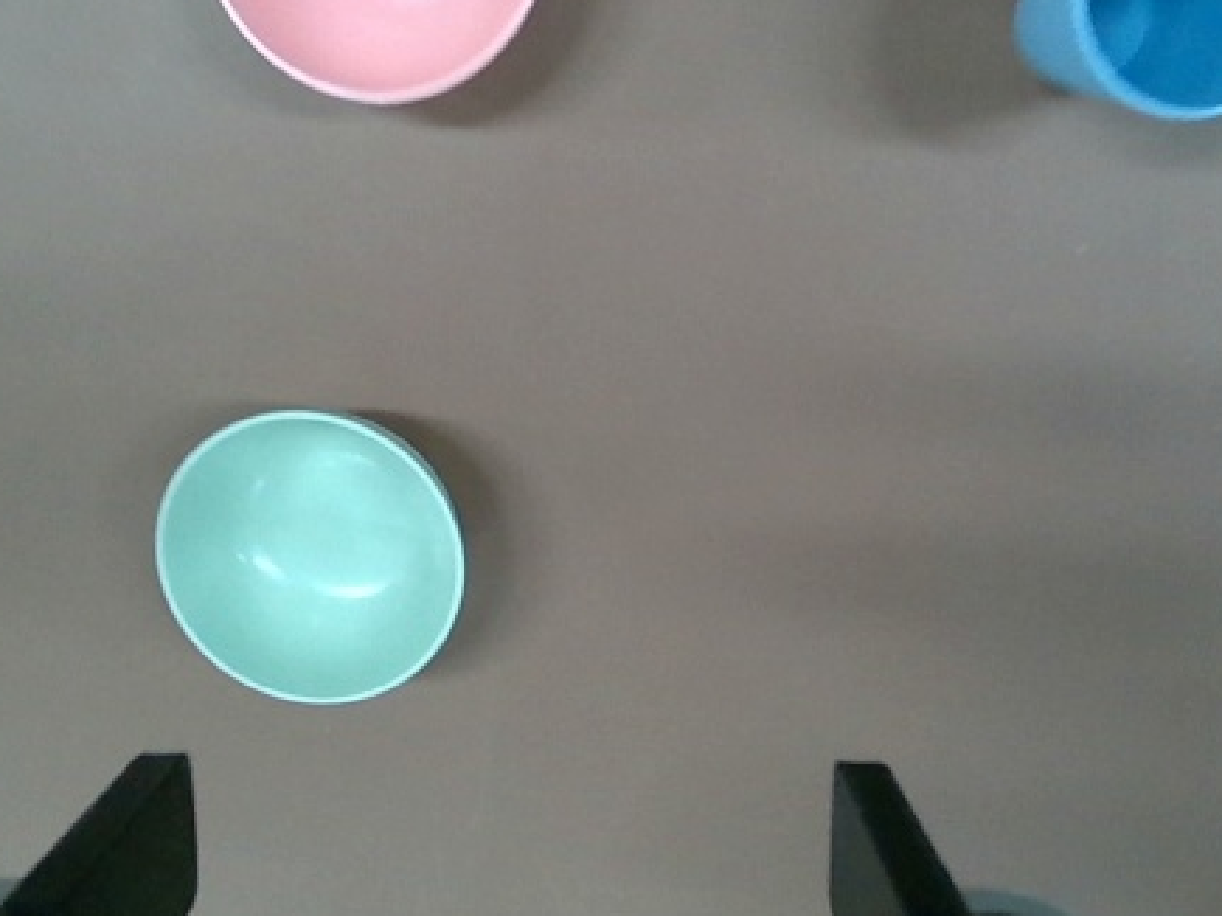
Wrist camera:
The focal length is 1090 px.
Measured across, the blue bowl at column 310, row 538 comes to 5.3 inches.
